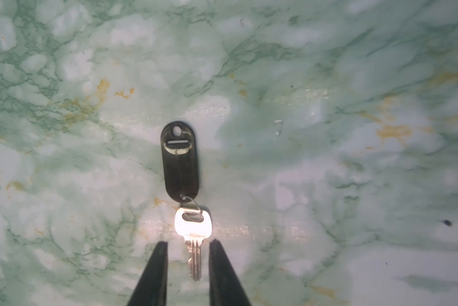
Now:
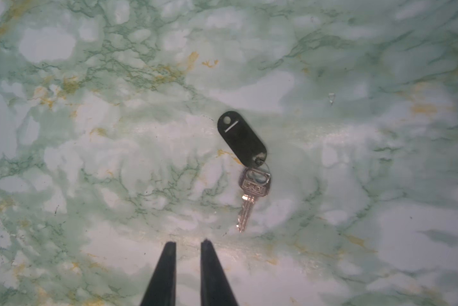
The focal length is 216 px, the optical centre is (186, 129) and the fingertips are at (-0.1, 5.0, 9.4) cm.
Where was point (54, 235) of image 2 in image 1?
out of view
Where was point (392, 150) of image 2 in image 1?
[359, 186]
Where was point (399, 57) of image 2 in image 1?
[359, 66]
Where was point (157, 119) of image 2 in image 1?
[77, 167]
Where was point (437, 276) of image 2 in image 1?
out of view
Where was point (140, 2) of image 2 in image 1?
[25, 19]
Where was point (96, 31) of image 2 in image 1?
out of view
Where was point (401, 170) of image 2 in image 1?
[371, 209]
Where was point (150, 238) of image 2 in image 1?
[99, 299]
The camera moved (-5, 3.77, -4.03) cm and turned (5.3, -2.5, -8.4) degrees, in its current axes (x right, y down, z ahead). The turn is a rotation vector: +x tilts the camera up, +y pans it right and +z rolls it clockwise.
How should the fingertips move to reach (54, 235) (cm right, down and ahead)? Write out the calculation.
Same point in image 1: out of view, so can't triangulate
Depth ≈ 25.3 cm
Right of the camera ≈ -15.7 cm
Down from the camera ≈ 11.7 cm
From the fingertips = (right, down, depth) − fingertips = (-15.7, 11.7, 25.3) − (-0.1, 5.0, 9.4) = (-15.6, 6.7, 15.9) cm
Between the fingers? no
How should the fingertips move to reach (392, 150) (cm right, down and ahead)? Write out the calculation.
Same point in image 1: (359, 186)
Lens distortion: small
With the camera's turn undone = (359, 186) rotated by (-5.3, 2.5, 8.4) degrees = (369, 238)
Parallax in y = 238 − 150 = 88 px
Pixels from centre = 238 − 129 = 109 px
Depth = (focal length × move down − pixels from centre × move ahead) / parallax = (216 × 3.77 − 109 × (-4.03)) / 88 = (814.32 − (-439.27)) / 88 = 1253.59 / 88 = 14.2 cm
Right of the camera = (x − centre x) × depth / focal length = (392 − 186) × 14.2 / 216 = 13.5 cm
Down from the camera = (y − centre y) × depth / focal length = (150 − 129) × 14.2 / 216 = 1.4 cm
From the fingertips = (right, down, depth) − fingertips = (13.5, 1.4, 14.2) − (-0.1, 5.0, 9.4) = (13.6, -3.6, 4.8) cm
Between the fingers? no
